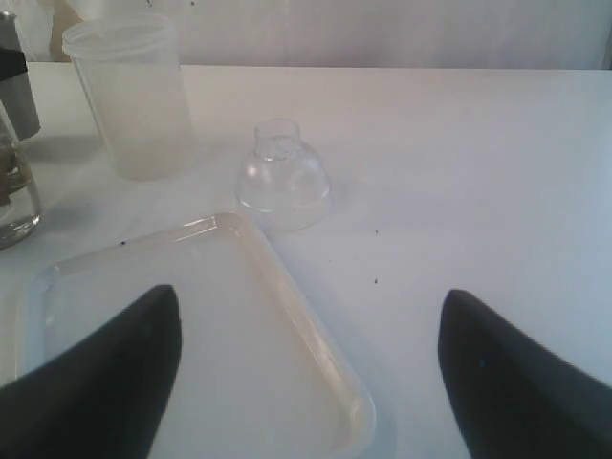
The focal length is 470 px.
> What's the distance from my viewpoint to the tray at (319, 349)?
Roughly 296 mm.
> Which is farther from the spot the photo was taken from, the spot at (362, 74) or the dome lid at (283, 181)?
Probably the spot at (362, 74).
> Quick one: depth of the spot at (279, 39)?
734 mm or so.
